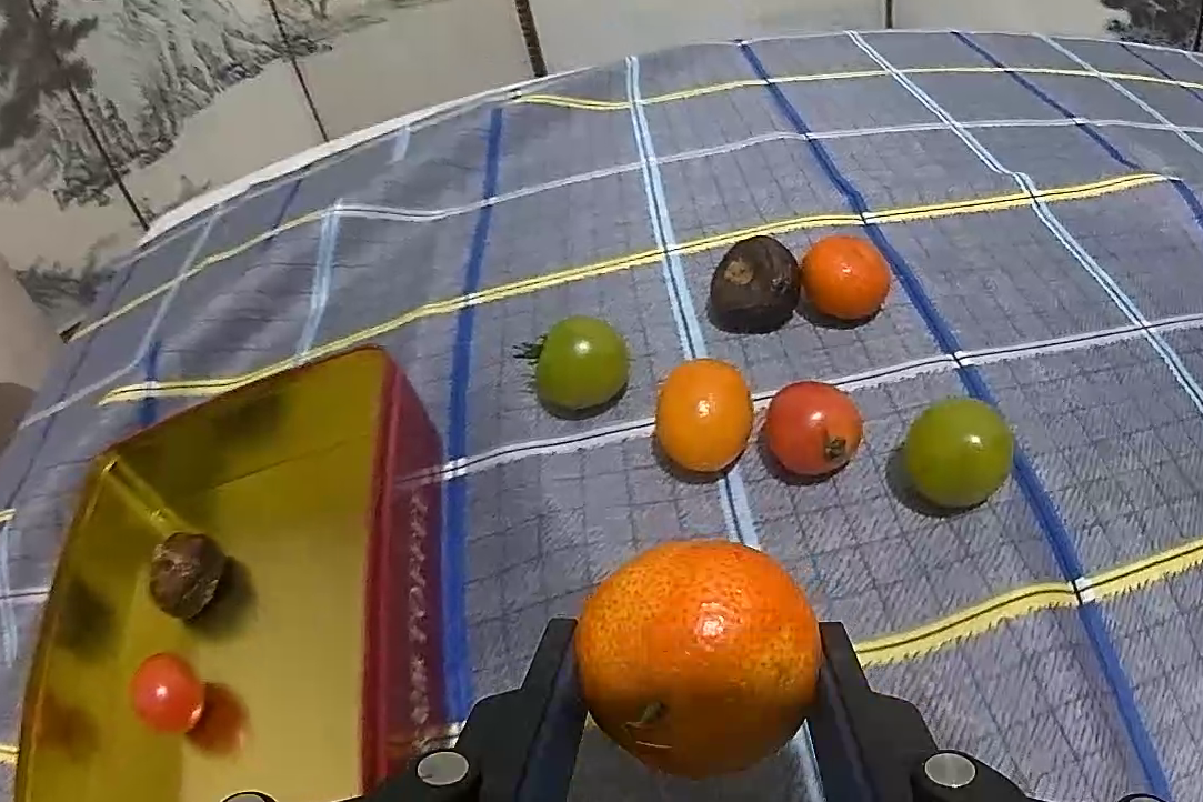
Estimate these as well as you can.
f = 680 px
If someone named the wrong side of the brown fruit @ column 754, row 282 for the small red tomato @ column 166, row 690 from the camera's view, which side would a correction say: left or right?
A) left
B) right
A
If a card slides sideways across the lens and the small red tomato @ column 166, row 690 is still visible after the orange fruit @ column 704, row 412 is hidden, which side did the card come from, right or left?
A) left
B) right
B
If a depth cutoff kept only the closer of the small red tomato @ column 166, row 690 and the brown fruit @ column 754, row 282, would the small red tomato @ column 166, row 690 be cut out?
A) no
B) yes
A
